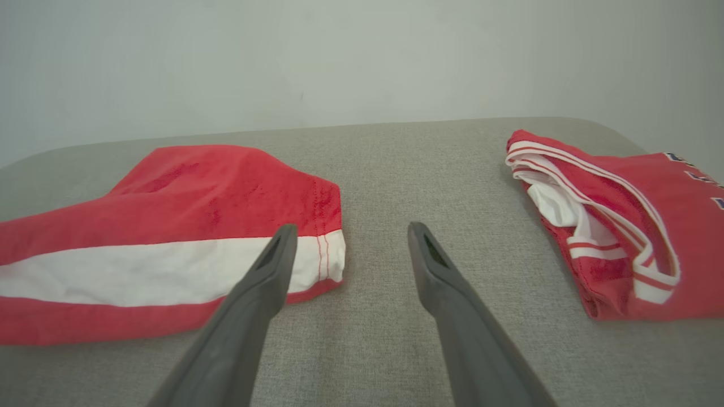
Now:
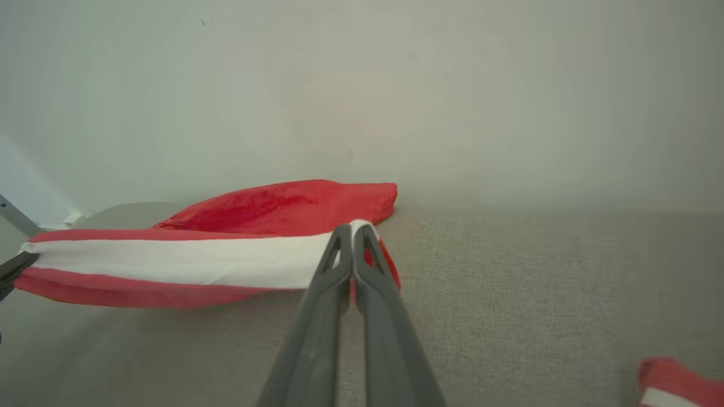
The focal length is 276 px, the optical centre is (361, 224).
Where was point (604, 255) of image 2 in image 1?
[490, 127]
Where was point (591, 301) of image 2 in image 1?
[482, 142]
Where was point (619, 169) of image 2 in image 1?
[501, 100]
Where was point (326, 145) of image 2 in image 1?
[277, 79]
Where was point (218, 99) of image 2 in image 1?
[169, 29]
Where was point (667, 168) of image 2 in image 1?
[532, 98]
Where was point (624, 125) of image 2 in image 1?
[502, 64]
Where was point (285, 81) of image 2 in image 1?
[240, 14]
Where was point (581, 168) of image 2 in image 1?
[477, 100]
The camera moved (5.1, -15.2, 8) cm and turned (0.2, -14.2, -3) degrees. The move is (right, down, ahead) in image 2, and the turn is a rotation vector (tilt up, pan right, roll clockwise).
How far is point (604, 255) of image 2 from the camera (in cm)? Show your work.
In image 1: (490, 127)
Lens distortion: too large to triangulate
Depth by eye ≈ 24.9 cm
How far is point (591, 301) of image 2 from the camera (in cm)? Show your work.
In image 1: (482, 142)
Lens distortion: too large to triangulate
Depth by eye ≈ 21.4 cm
